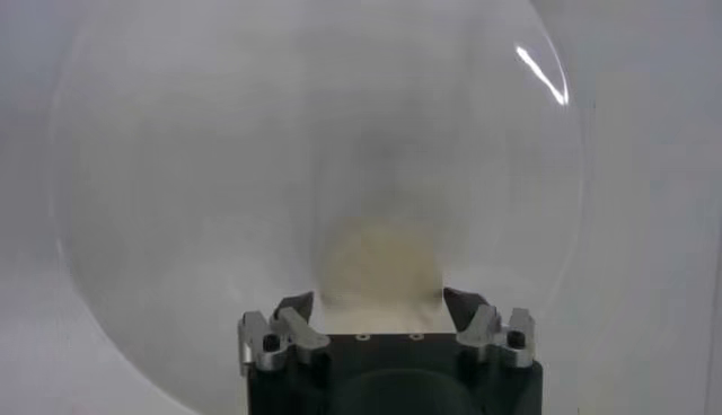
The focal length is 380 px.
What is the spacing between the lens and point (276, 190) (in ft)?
0.747

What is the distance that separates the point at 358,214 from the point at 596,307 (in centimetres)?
22.8

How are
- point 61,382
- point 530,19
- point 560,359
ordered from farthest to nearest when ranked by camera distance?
point 560,359
point 530,19
point 61,382

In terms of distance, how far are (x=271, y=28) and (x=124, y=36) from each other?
75mm

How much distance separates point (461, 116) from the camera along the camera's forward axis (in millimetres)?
253

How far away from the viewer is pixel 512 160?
26.3 cm

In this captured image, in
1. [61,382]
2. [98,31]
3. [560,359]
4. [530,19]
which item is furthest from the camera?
[560,359]

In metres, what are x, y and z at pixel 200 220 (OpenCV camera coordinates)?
(-0.095, 0.005, 0.215)

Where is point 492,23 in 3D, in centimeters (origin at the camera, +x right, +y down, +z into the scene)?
(8.4, -12.4, 24.5)

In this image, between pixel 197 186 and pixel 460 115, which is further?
pixel 460 115

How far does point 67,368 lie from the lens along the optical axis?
8.21 inches

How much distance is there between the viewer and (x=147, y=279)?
205 millimetres

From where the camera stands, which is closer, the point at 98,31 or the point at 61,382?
the point at 98,31

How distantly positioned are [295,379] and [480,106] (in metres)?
0.206

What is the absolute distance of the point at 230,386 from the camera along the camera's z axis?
0.227 meters

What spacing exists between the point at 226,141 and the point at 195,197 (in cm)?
3.7

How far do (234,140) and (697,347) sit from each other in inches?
17.47

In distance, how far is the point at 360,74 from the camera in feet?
0.766

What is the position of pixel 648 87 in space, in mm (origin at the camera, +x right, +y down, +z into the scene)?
(234, -103, 306)

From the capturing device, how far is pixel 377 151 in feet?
0.796

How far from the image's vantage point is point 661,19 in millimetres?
303

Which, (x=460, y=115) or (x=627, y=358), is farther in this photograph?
(x=627, y=358)

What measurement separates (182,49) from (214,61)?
0.017m
